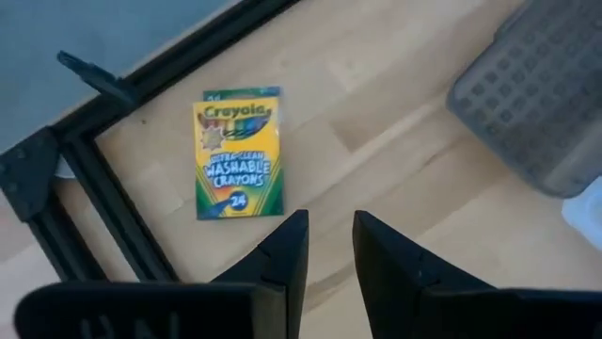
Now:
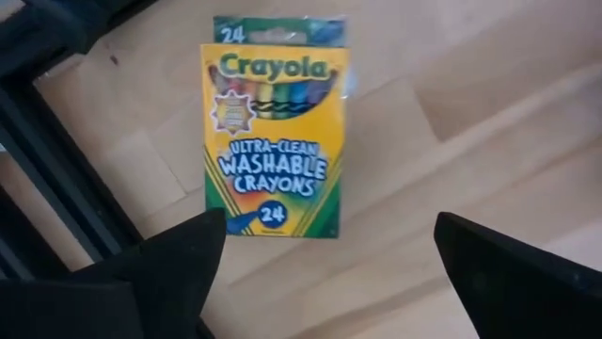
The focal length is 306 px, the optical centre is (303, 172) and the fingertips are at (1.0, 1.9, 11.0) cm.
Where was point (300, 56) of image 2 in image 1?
[249, 103]
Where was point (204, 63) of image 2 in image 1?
[195, 113]
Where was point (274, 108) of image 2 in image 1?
[235, 134]
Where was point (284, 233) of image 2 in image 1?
[246, 213]
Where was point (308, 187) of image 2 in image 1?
[260, 180]
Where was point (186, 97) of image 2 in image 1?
[186, 139]
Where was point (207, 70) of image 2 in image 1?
[197, 116]
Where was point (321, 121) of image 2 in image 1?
[264, 138]
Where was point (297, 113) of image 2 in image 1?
[249, 135]
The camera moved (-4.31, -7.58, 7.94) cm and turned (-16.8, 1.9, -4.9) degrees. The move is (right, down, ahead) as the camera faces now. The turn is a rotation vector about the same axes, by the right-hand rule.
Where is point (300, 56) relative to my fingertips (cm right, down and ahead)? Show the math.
In image 1: (249, 103)
Lens distortion: small
With the camera's turn undone = (249, 103) rotated by (16.8, -1.9, 4.9) degrees = (242, -8)
Parallax in y = -8 - 56 = -64 px
Pixels from centre = -8 - 172 = -180 px
Depth = (focal length * move down - pixels from centre * move ahead) / parallax = (306 * (-7.58) - (-180) * 7.94) / (-64) = (-2319.48 - (-1429.2)) / (-64) = -890.28 / (-64) = 13.9 cm
Right of the camera = (x - centre x) * depth / focal length = (300 - 303) * 13.9 / 306 = -0.1 cm
Down from the camera = (y - centre y) * depth / focal length = (56 - 172) * 13.9 / 306 = -5.3 cm
From the fingertips = (right, down, depth) - fingertips = (-0.1, -5.3, 13.9) - (1.0, 1.9, 11.0) = (-1.1, -7.2, 2.9) cm
If I closed now, would that point be between the fingertips? no
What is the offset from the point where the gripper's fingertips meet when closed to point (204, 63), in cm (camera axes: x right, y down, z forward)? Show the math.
In image 1: (195, 113)
Lens distortion: small
With the camera's turn undone = (195, 113) rotated by (16.8, -1.9, 4.9) degrees = (180, -1)
Parallax in y = -1 - 63 = -64 px
Pixels from centre = -1 - 172 = -173 px
Depth = (focal length * move down - pixels from centre * move ahead) / parallax = (306 * (-7.58) - (-173) * 7.94) / (-64) = (-2319.48 - (-1373.62)) / (-64) = -945.86 / (-64) = 14.8 cm
Right of the camera = (x - centre x) * depth / focal length = (204 - 303) * 14.8 / 306 = -4.8 cm
Down from the camera = (y - centre y) * depth / focal length = (63 - 172) * 14.8 / 306 = -5.3 cm
From the fingertips = (right, down, depth) - fingertips = (-4.8, -5.3, 14.8) - (1.0, 1.9, 11.0) = (-5.8, -7.2, 3.8) cm
If I closed now, would that point be between the fingertips? no
